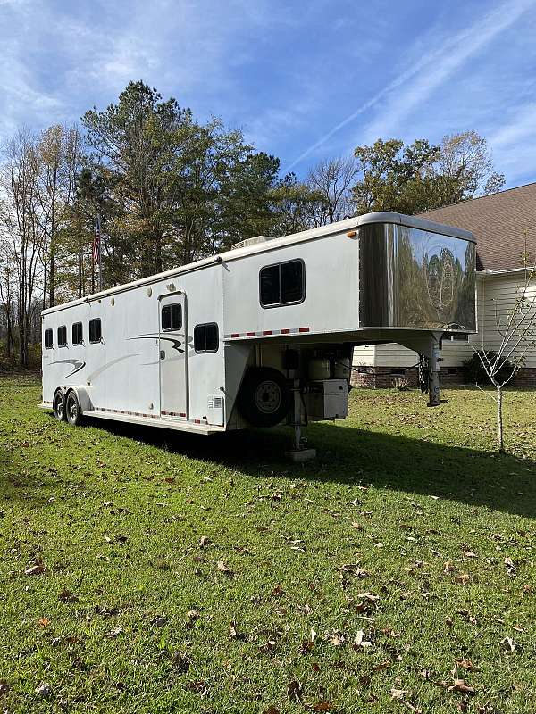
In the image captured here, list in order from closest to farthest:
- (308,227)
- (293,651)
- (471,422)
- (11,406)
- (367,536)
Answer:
(293,651), (367,536), (471,422), (11,406), (308,227)

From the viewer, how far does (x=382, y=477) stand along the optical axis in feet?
24.5

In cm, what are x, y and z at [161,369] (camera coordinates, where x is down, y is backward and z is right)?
(20, -905, -178)

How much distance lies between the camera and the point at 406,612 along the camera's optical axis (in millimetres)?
3861

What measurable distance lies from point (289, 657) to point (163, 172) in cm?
2876

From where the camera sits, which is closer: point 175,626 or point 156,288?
point 175,626

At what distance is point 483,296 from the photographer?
1872cm

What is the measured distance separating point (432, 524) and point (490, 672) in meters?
2.47

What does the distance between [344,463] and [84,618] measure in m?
5.04

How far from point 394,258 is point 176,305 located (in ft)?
13.2

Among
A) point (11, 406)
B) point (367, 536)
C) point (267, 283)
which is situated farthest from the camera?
point (11, 406)

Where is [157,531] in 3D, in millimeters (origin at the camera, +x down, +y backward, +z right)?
(1751, -5445, -1106)

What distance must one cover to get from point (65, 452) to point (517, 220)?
1760 centimetres

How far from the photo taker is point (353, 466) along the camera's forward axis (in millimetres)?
8039

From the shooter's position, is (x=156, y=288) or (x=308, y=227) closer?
(x=156, y=288)

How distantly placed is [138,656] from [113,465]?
516cm

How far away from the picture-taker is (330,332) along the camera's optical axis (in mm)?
6227

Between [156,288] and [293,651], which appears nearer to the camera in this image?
[293,651]

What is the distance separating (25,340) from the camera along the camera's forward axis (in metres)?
31.5

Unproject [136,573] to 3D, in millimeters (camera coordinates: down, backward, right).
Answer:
(1791, -4492, -1090)

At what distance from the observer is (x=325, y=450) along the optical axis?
912cm

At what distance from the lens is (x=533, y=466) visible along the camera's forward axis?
8039mm

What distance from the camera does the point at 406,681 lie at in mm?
3123
